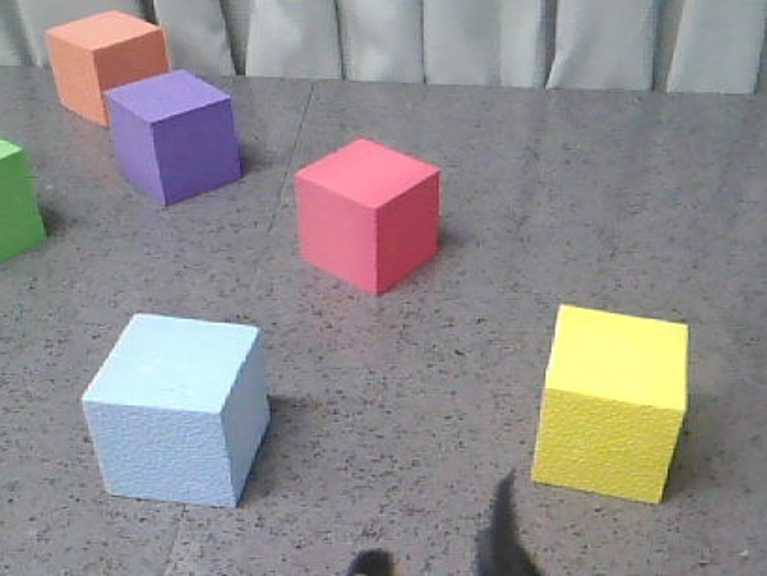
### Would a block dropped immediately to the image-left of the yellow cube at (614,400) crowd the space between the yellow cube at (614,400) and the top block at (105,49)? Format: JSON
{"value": "yes"}

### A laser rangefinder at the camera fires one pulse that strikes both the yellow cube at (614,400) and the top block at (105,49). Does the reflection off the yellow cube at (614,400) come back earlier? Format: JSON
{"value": "yes"}

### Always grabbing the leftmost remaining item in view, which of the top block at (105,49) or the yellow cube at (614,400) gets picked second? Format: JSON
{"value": "the yellow cube"}

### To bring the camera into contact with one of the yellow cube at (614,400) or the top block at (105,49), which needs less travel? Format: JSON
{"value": "the yellow cube"}

